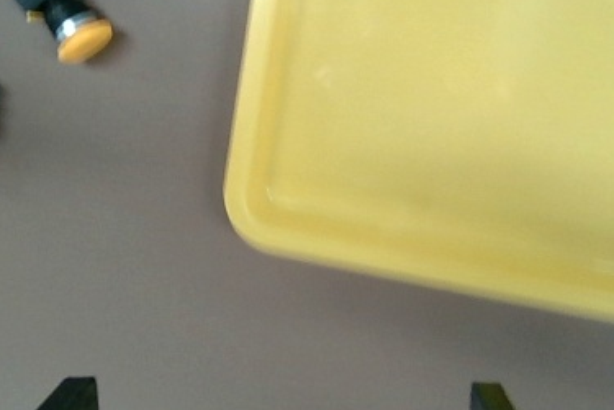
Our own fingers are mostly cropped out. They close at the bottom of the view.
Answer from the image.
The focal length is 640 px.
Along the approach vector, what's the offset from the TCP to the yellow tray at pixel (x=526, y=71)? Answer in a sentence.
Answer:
I'd say 0.261 metres.
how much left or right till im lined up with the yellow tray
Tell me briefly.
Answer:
0.141 metres right, more or less.
